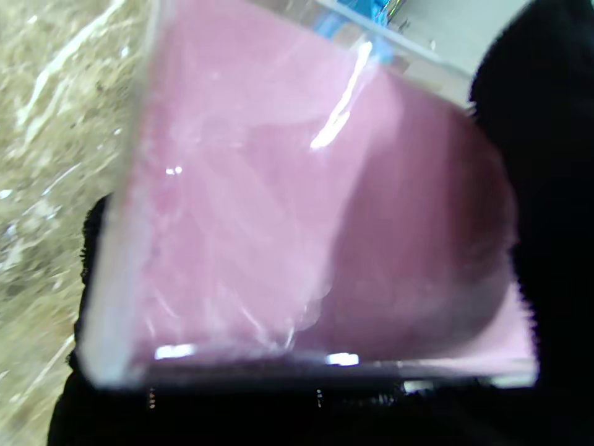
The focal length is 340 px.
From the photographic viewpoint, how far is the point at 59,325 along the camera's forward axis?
0.863 ft

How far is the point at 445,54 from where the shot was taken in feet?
2.605

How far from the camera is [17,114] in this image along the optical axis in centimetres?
13.5

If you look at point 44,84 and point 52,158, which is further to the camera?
point 52,158

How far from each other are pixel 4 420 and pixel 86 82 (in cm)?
30.4

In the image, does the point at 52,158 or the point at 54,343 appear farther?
the point at 54,343

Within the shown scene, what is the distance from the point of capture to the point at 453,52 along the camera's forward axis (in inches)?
31.27

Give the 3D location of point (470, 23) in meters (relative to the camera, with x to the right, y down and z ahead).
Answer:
(0.413, -0.476, 0.816)

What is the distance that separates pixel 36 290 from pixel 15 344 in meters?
0.052

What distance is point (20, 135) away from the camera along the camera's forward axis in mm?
141

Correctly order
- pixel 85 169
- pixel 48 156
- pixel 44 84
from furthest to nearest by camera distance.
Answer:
pixel 85 169, pixel 48 156, pixel 44 84

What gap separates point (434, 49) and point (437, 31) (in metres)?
0.053

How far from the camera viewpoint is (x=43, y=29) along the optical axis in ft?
0.404

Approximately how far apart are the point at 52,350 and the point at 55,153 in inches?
7.91

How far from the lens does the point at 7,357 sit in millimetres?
226

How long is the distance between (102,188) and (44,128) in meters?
0.065

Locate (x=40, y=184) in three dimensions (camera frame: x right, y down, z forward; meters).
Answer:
(-0.131, -0.020, 0.166)

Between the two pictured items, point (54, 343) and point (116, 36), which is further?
point (54, 343)

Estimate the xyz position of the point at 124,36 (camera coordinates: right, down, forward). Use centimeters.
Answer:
(-8.2, -8.9, 15.7)

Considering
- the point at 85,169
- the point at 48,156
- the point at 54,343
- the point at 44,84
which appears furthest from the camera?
the point at 54,343

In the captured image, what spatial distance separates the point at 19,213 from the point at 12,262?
0.115ft

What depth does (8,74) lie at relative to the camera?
123 mm

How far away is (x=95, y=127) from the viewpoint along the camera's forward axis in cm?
17.4
